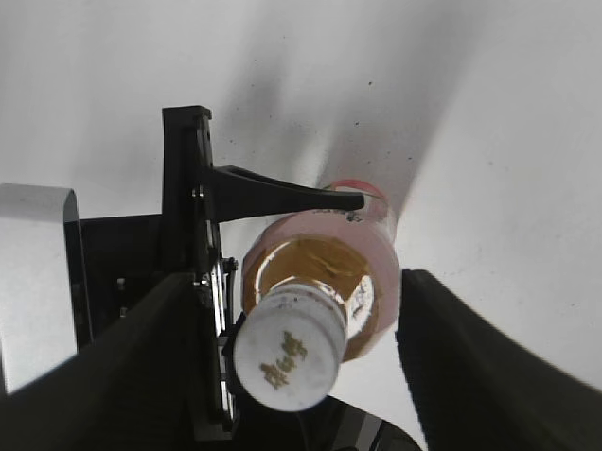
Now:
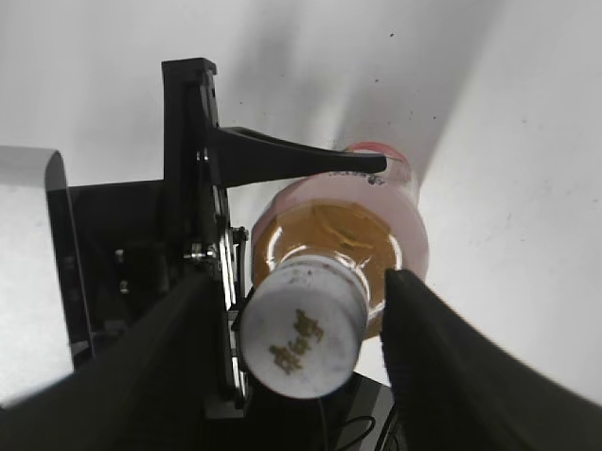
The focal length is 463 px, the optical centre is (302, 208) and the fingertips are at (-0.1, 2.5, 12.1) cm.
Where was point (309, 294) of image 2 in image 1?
[295, 317]
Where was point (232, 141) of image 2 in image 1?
[225, 180]
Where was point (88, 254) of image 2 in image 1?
[91, 282]
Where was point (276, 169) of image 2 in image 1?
[266, 206]
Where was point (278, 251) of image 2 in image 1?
[266, 280]
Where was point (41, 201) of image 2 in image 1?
[59, 235]
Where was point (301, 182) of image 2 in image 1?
[288, 218]
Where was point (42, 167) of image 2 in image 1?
[60, 205]
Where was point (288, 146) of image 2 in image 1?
[276, 184]
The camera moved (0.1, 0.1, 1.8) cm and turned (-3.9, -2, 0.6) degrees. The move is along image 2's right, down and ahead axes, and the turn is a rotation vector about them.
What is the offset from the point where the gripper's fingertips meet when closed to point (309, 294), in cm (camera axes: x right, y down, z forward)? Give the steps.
Same point in image 1: (295, 317)
Lens distortion: small
Corrected for the turn = (295, 317) rotated by (3.9, 2, -0.6) degrees = (312, 284)
Shift in y = 284 - 294 = -10 px
Pixels from centre = 284 - 208 = 76 px
Depth = (focal length × move down - pixels from centre × move ahead) / shift = (463 × 0.1 - 76 × 1.8) / (-10) = (46.3 - 136.8) / (-10) = -90.5 / (-10) = 9.1 cm
Right of the camera = (x - centre x) × depth / focal length = (309 - 302) × 9.1 / 463 = 0.1 cm
Down from the camera = (y - centre y) × depth / focal length = (294 - 208) × 9.1 / 463 = 1.7 cm
Offset = (right, down, depth) - fingertips = (0.1, 1.7, 9.1) - (-0.1, 2.5, 12.1) = (0.2, -0.8, -3.0) cm
Between the fingers? no
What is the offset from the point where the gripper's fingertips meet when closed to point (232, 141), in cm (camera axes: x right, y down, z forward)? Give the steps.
Same point in image 1: (225, 180)
Lens distortion: small
Corrected for the turn = (225, 180) rotated by (3.9, 2, -0.6) degrees = (241, 149)
Shift in x = 241 - 232 = 9 px, too small to triangulate
Depth ≈ 17.1 cm
Right of the camera = (x - centre x) × depth / focal length = (232 - 302) × 17.1 / 463 = -2.6 cm
Down from the camera = (y - centre y) × depth / focal length = (141 - 208) × 17.1 / 463 = -2.5 cm
Offset = (right, down, depth) - fingertips = (-2.6, -2.5, 17.1) - (-0.1, 2.5, 12.1) = (-2.5, -5.0, 5.0) cm
Between the fingers? no
